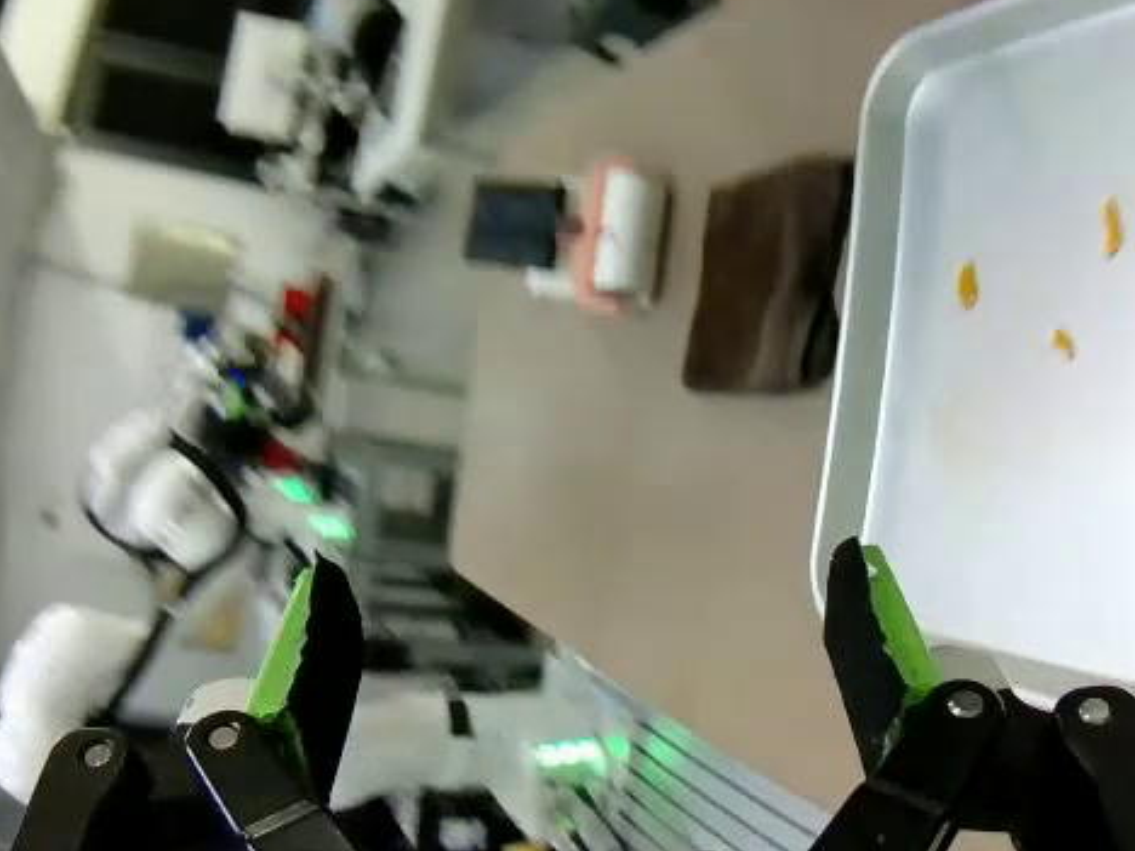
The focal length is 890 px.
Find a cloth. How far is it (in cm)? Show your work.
Pixel: (762, 309)
Opposite edges: (756, 392), (778, 166)
Apparent span = √((778 - 756)² + (392 - 166)²) = 227 px
Real span ≈ 16.4 cm
Depth = focal length · real span / apparent span = 890 · 16.4 / 227 = 64.3 cm
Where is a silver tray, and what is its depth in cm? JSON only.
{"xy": [1090, 512], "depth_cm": 35.8}
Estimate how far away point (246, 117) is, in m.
5.156
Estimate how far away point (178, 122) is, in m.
5.577
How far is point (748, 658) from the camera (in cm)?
56.9
